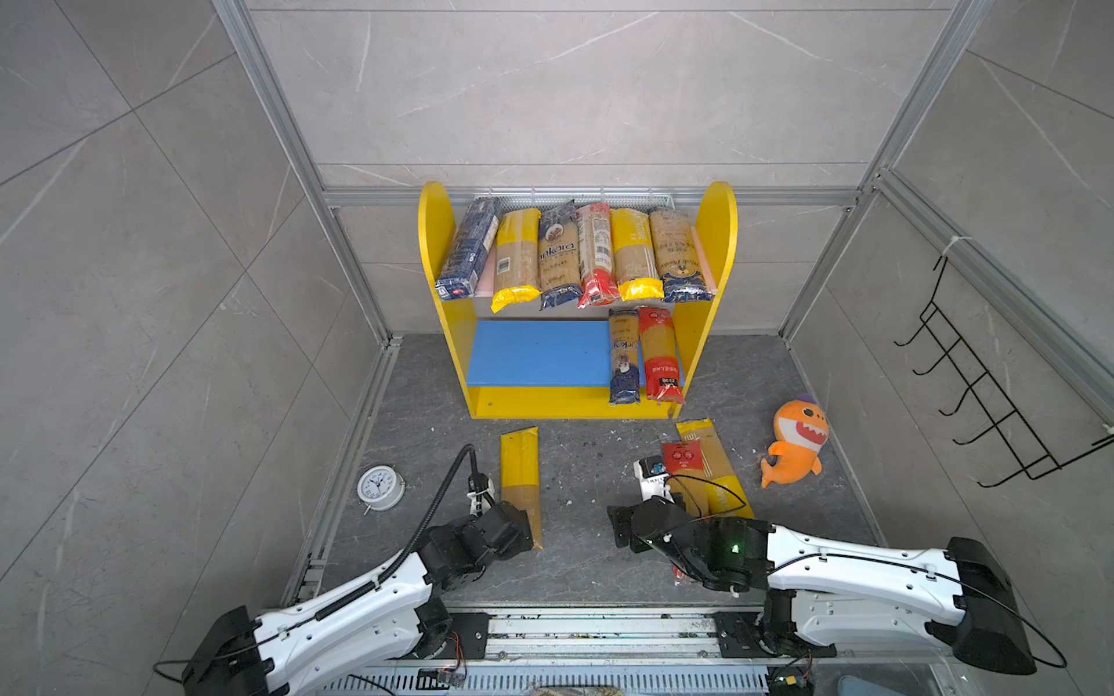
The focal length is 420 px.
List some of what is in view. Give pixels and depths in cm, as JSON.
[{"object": "blue bottom spaghetti bag", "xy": [683, 272], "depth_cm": 71.1}, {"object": "blue gold spaghetti bag", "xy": [625, 389], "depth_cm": 88.1}, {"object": "dark blue spaghetti box", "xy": [471, 238], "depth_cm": 75.4}]
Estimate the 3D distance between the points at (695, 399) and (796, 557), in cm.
61.2
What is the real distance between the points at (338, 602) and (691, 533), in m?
0.432
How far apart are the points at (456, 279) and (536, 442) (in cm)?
45.2
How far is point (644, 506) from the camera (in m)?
0.590
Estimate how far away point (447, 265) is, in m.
0.713
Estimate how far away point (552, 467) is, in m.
0.965
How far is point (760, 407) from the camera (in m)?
1.080
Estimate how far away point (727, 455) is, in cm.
97.5
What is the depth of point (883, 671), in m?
0.719
